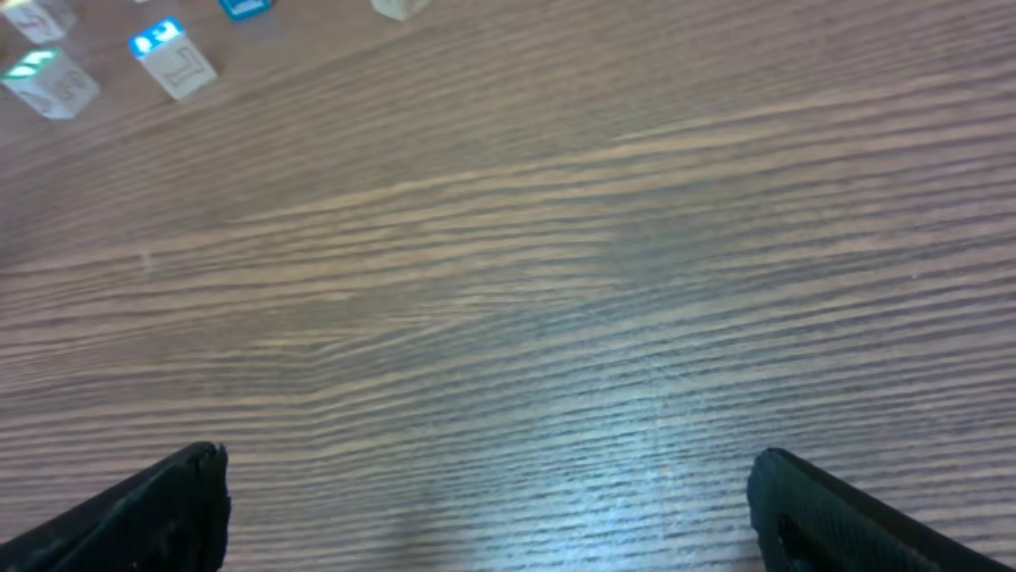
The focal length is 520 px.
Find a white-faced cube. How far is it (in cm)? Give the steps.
Position in the image: (164, 48)
Opposite edges: (152, 74), (192, 45)
Span in the image = sqrt((192 - 152)^2 + (74 - 45)^2) = 49 px
Actual span ≈ 2.8 cm
Depth = focal length * actual span / span in the image = 520 * 2.8 / 49 = 29.7 cm
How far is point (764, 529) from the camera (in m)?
0.092
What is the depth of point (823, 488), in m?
0.078
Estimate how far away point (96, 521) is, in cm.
6.5
